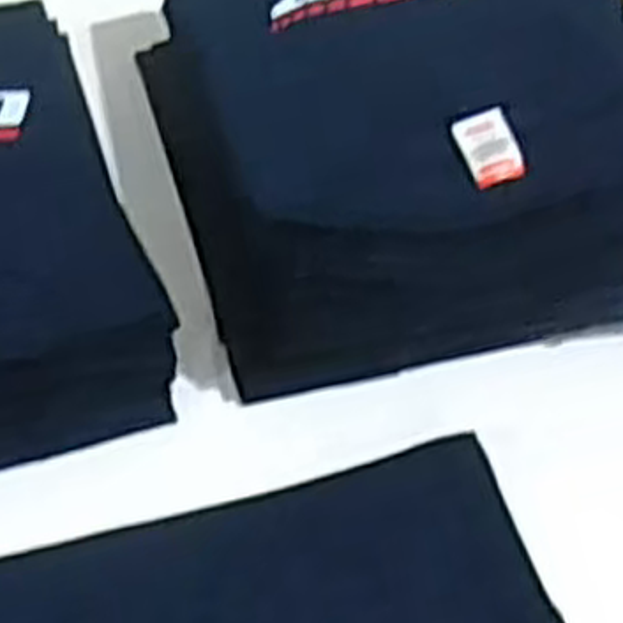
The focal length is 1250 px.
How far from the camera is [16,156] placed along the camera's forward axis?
2.781 feet

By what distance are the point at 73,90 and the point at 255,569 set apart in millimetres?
391

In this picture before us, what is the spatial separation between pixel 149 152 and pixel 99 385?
241 mm

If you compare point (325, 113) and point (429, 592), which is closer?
point (429, 592)

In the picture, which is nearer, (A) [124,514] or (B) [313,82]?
(A) [124,514]

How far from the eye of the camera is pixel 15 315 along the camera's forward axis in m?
0.767

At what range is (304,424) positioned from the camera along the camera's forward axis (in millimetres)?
793

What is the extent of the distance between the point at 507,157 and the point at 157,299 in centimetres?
23.3

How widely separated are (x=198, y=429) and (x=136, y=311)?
0.085 metres

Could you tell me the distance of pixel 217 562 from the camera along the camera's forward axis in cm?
72.5

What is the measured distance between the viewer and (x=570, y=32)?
84.1 centimetres

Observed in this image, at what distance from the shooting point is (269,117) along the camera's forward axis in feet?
2.701

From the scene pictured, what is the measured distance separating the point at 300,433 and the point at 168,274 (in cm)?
17.9

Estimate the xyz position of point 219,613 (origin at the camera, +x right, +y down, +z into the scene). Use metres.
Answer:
(-0.052, 0.173, 0.710)

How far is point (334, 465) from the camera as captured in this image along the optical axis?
75.8 centimetres

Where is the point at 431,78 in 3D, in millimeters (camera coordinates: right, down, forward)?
(77, -151, 824)

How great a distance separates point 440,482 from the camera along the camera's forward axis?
0.752 meters

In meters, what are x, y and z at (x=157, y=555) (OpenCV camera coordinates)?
(-0.091, 0.144, 0.732)

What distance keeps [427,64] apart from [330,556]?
1.078 ft

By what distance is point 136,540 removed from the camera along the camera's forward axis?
0.739 m
